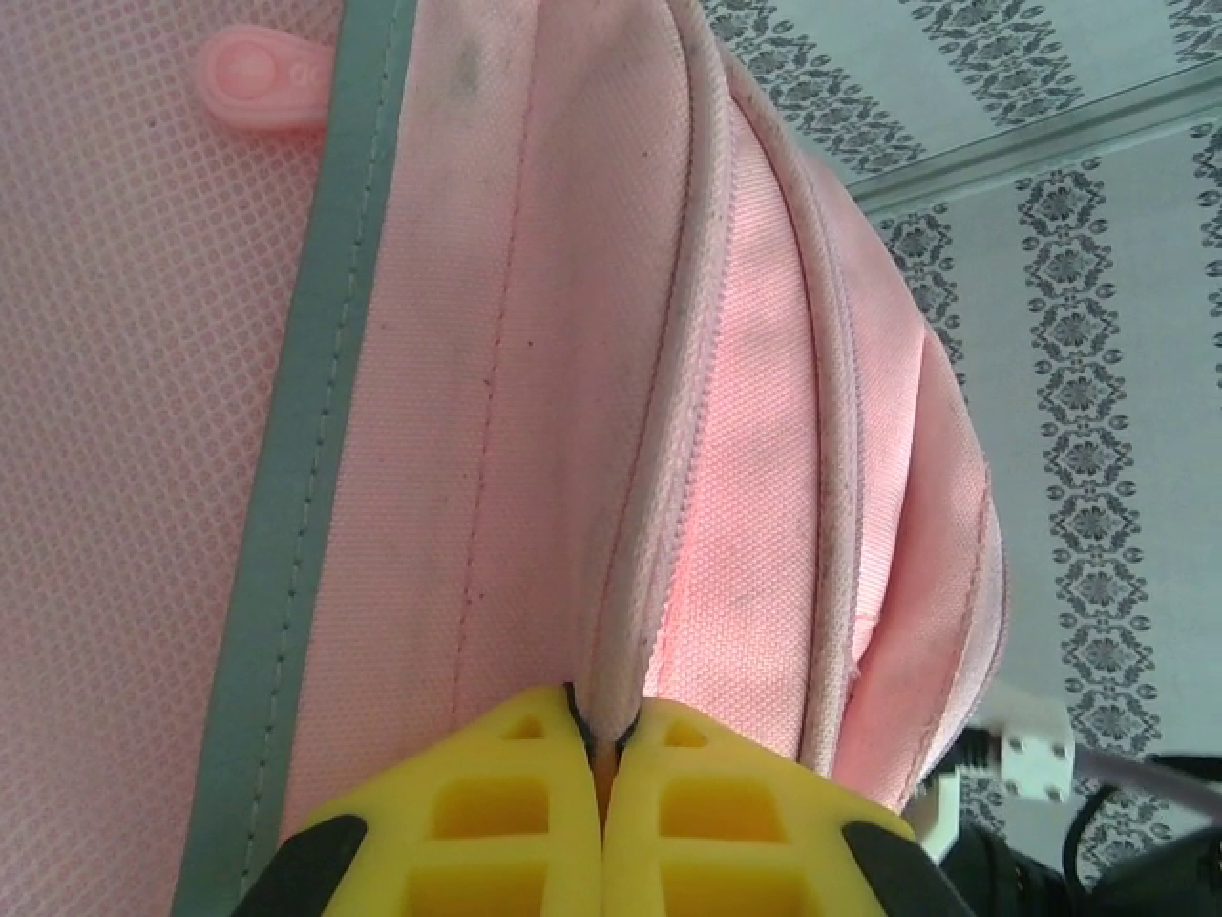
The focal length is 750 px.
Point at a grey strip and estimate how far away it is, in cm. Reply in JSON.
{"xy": [252, 717], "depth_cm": 10.3}
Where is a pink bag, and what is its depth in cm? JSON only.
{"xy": [642, 440], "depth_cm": 9.1}
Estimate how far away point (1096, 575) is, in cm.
67.5
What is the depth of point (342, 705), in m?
0.10
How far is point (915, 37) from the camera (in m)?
0.55
